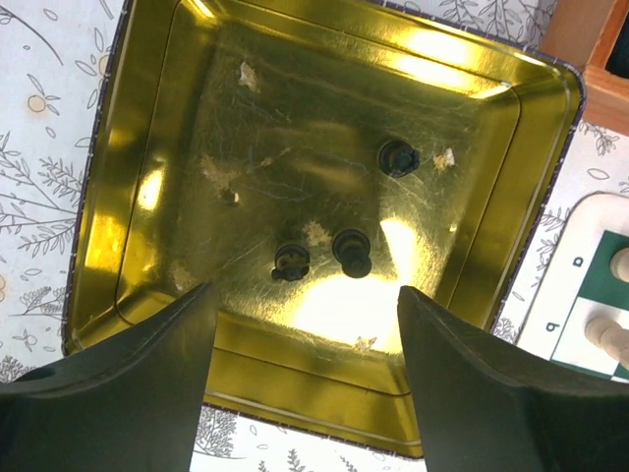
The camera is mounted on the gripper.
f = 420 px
distance camera to the shiny yellow tin @ (142, 197) (centimeters): 21
distance camera to pixel (389, 400) (centimeters): 22
distance camera to pixel (583, 19) (centimeters): 17
